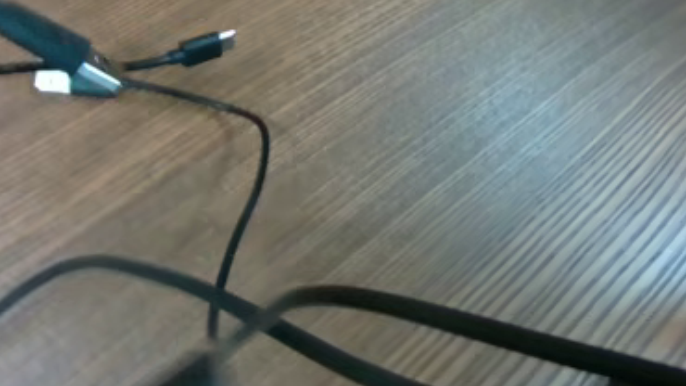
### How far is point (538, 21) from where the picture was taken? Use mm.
Approximately 342mm

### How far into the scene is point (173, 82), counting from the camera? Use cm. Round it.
Approximately 28cm

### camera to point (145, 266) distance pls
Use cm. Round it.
Approximately 26cm

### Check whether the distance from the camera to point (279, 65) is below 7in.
Nope

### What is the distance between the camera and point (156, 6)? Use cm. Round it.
Approximately 29cm

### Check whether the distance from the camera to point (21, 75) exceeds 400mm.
Nope

